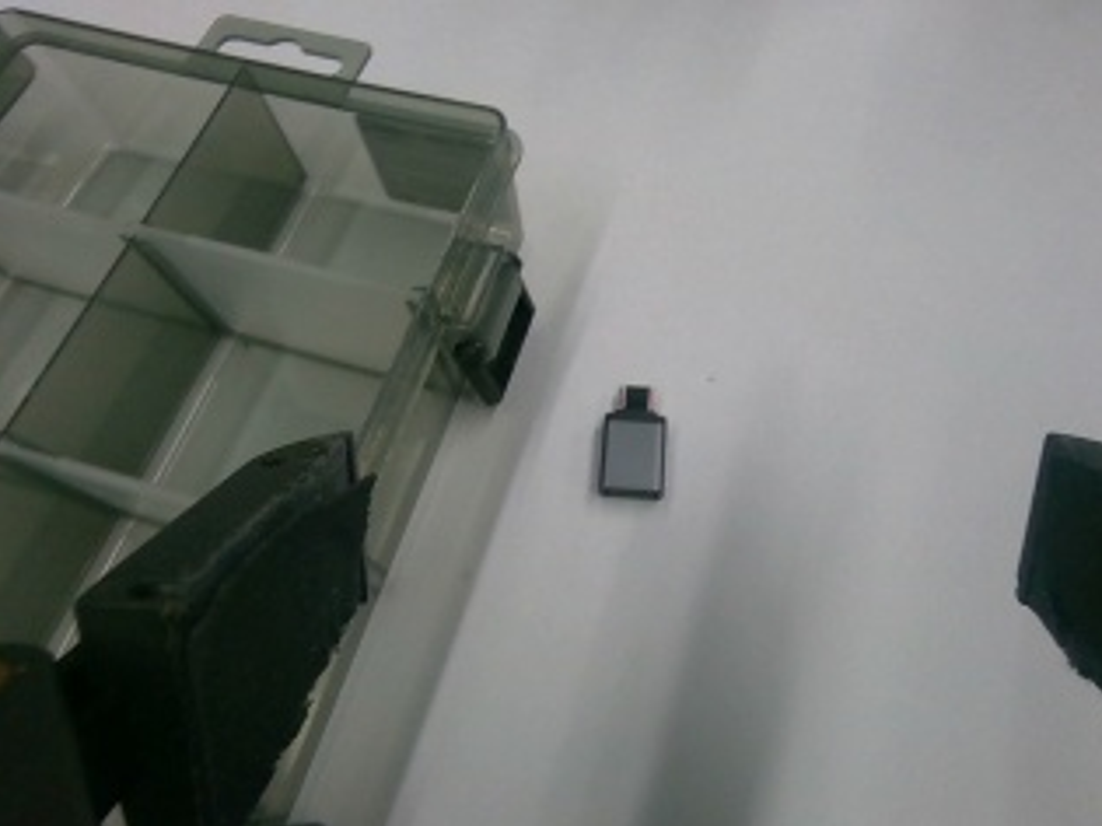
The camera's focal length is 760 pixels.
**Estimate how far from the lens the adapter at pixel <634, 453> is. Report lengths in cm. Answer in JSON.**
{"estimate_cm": 17.2}

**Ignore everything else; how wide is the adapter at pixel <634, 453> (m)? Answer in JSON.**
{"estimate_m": 0.014}

